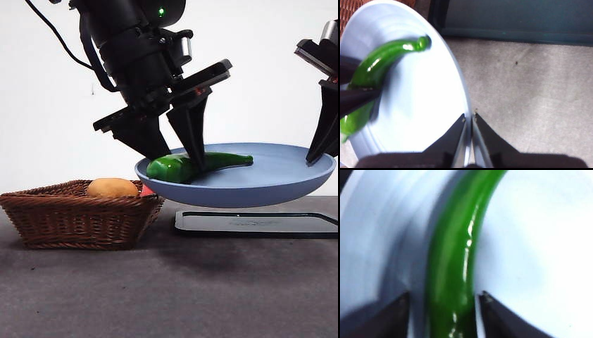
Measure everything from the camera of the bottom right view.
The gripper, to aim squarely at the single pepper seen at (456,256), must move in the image up.
